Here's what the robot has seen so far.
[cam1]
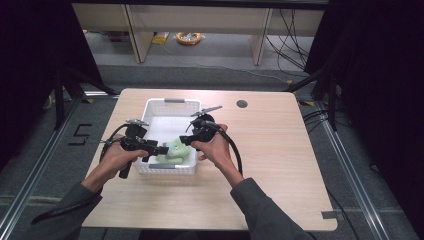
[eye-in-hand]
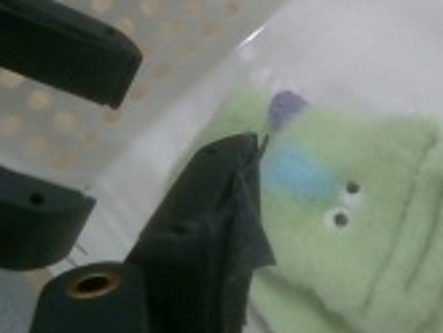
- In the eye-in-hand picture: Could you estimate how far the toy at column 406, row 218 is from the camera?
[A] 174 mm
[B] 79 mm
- [A]
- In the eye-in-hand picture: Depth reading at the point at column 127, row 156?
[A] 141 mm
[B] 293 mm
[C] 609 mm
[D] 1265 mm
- [B]
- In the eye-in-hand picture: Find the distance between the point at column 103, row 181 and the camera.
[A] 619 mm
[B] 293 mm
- [B]
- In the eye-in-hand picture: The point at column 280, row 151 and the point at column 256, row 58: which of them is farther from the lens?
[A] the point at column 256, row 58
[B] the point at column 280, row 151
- [A]
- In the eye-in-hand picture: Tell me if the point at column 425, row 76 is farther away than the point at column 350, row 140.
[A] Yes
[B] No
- [A]
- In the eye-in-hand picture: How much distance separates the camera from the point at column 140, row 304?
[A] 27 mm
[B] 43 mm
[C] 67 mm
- [C]
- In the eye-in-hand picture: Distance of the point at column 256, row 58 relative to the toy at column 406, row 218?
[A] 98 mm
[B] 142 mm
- [B]
